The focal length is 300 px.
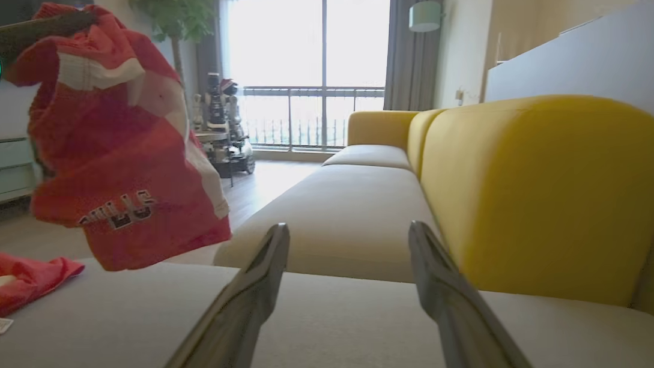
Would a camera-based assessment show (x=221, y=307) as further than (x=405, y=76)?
No

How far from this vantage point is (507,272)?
0.545 metres

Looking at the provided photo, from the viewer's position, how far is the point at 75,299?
0.431 m

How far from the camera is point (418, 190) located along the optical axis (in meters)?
1.168

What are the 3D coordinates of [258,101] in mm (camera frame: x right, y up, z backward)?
(-939, 1136, -4192)

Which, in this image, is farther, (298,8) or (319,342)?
(298,8)

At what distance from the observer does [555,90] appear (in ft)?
2.826

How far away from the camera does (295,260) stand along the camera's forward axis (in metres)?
0.698

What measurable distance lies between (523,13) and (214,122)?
261.7 centimetres

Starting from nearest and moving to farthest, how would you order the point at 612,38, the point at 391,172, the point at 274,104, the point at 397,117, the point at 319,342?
the point at 319,342, the point at 612,38, the point at 391,172, the point at 397,117, the point at 274,104

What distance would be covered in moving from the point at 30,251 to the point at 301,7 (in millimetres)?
3649

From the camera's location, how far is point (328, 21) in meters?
3.767

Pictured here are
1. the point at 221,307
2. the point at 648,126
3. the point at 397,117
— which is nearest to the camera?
the point at 221,307

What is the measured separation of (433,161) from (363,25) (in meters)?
3.111

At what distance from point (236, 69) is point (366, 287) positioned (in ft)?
13.933

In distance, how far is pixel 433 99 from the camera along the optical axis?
3.457 meters

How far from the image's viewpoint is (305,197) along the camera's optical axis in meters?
1.053

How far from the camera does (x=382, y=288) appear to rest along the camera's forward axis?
1.459 ft

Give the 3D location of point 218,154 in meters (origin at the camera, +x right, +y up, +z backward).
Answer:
(-1.091, 0.295, -3.083)

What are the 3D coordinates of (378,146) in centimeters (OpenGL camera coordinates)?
(45.0, 32.9, -260.3)

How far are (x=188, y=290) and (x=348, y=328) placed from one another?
0.805 feet

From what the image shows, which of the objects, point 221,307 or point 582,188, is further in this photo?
point 582,188

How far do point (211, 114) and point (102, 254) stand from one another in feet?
9.627
